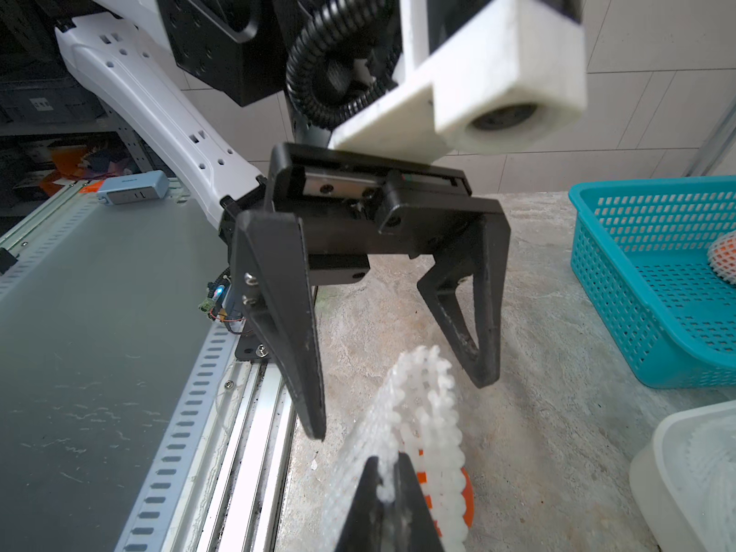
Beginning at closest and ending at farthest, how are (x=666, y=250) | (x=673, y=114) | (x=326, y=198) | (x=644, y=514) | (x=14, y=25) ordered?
(x=326, y=198) < (x=644, y=514) < (x=14, y=25) < (x=666, y=250) < (x=673, y=114)

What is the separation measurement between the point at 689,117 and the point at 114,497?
0.99 m

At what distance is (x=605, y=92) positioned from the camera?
21.45 inches

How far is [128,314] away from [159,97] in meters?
0.29

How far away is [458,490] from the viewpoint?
3.85 inches

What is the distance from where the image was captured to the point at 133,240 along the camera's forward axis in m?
0.59

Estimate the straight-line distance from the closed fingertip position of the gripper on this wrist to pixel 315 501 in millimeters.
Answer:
245

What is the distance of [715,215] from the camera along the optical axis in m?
0.41

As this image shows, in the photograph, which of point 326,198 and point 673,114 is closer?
point 326,198

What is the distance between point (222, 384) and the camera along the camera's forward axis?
1.218ft

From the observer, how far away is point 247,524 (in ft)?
0.91

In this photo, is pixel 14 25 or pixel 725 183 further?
pixel 725 183

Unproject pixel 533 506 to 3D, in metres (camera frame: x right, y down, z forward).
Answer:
(0.151, 0.195, 0.262)

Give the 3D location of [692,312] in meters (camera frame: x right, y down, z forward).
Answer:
(0.427, 0.045, 0.382)

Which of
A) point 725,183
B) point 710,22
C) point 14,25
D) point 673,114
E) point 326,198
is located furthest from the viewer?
point 673,114

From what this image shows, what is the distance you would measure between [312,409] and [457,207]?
10.2cm

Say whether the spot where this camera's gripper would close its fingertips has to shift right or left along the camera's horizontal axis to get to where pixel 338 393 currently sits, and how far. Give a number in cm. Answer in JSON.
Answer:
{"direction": "left", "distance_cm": 3.9}

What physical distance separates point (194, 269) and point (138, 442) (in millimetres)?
256

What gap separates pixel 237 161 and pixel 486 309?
0.31m

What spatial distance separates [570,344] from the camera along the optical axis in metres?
0.37

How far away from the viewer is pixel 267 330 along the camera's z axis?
0.478 ft

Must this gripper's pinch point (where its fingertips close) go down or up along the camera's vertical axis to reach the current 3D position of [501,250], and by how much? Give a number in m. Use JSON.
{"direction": "up", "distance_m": 0.067}

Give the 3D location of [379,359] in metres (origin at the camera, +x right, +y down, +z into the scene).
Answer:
(0.015, 0.097, 0.380)

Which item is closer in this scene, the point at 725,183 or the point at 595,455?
the point at 595,455

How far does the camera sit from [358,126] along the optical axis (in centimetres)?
11.3

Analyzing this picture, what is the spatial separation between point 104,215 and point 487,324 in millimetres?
789

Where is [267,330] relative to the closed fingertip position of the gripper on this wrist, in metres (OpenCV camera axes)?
(-0.052, -0.031, 0.053)
